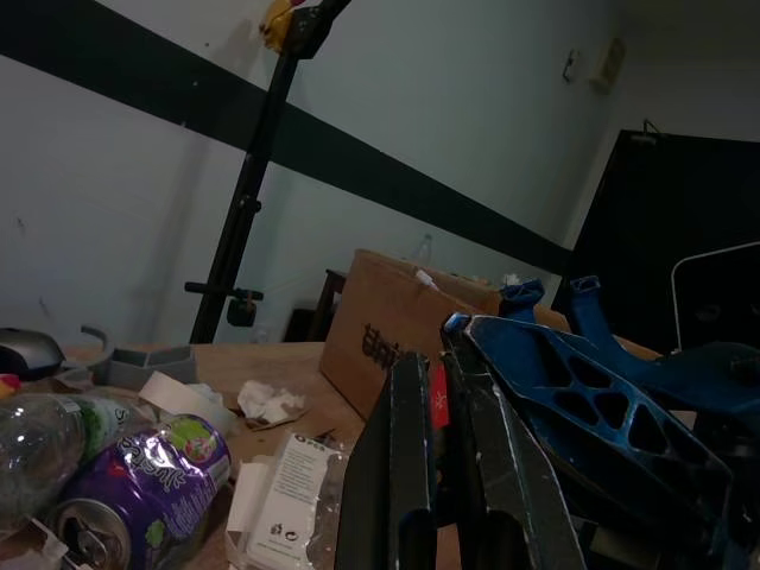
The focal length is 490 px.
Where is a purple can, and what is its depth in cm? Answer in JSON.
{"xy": [133, 510], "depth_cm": 24.6}
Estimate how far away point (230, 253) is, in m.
1.189
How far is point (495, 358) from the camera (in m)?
0.094
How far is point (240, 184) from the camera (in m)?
1.164
